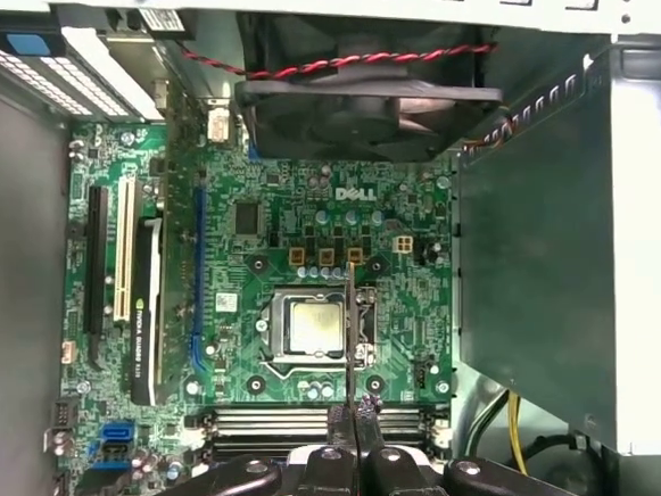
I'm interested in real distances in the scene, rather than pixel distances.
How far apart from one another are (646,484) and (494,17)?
0.912 ft

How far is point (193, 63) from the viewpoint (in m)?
0.200

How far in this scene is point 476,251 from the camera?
0.909 feet

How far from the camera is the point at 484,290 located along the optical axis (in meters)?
0.265

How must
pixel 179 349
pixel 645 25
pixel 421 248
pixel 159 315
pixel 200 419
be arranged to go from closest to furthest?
pixel 645 25 → pixel 159 315 → pixel 179 349 → pixel 200 419 → pixel 421 248

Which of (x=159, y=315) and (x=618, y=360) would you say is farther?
(x=159, y=315)

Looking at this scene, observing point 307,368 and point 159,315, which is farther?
point 307,368

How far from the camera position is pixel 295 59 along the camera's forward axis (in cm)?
15.2

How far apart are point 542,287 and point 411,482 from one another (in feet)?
0.442

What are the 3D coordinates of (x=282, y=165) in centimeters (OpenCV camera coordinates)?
(-3.1, -5.3, 29.0)

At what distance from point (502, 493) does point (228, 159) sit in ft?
0.798

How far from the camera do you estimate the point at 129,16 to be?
160mm

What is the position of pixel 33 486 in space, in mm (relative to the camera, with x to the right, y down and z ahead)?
(-167, 134, 249)

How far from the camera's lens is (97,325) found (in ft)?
0.881

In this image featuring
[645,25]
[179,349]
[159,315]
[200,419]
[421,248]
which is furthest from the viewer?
[421,248]

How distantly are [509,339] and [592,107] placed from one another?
0.391 feet

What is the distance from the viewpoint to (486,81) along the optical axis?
0.530 feet

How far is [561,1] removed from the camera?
142mm

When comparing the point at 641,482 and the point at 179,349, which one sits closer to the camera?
the point at 179,349

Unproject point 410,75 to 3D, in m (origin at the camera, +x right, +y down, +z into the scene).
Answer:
(0.026, -0.058, 0.150)

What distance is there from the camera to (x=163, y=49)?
0.186 m

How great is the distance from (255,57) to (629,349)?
6.36 inches

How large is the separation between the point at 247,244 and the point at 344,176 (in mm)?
75
